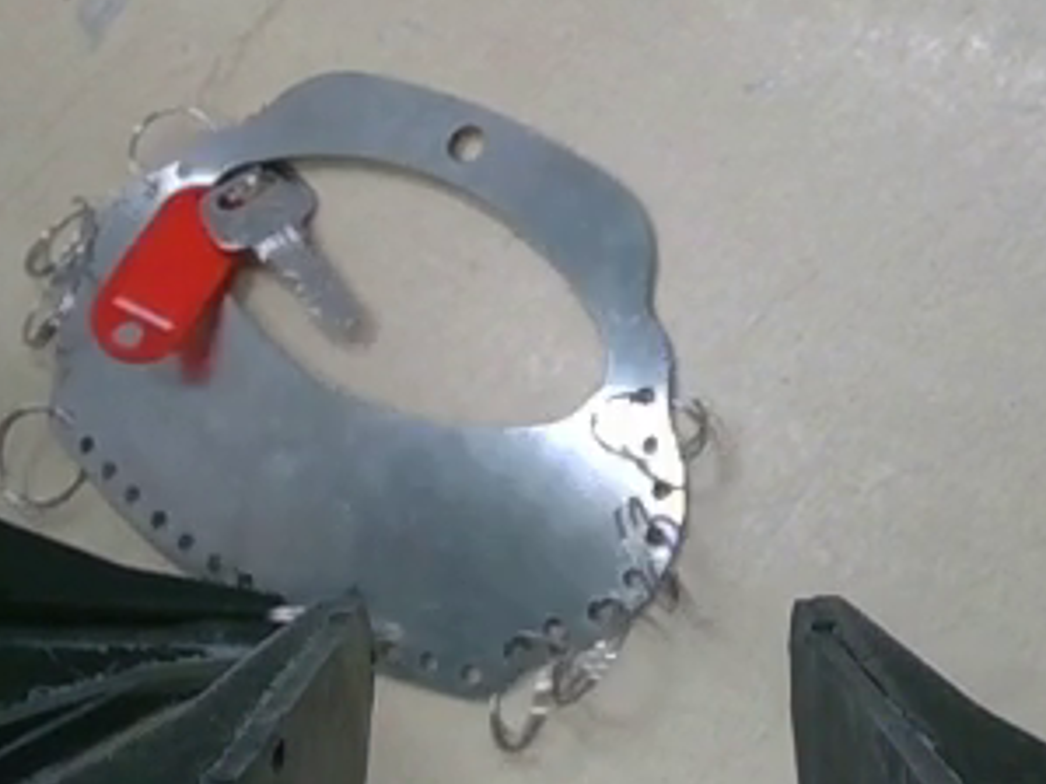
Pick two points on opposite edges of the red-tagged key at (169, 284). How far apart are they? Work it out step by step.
Actual span ≈ 3.6 cm
Endpoints: (117, 359), (208, 230)
Span in pixels = sqrt((208 - 117)^2 + (359 - 230)^2) = 158 px
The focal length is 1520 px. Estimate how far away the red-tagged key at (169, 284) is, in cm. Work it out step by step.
Distance from the camera = focal length * actual span / span in pixels = 1520 * 3.6 / 158 = 34.6 cm
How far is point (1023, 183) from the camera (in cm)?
29.0
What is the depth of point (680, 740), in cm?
28.3
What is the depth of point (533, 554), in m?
0.305
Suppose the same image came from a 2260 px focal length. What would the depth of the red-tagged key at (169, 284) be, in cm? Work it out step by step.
Distance from the camera = focal length * actual span / span in pixels = 2260 * 3.6 / 158 = 51.5 cm
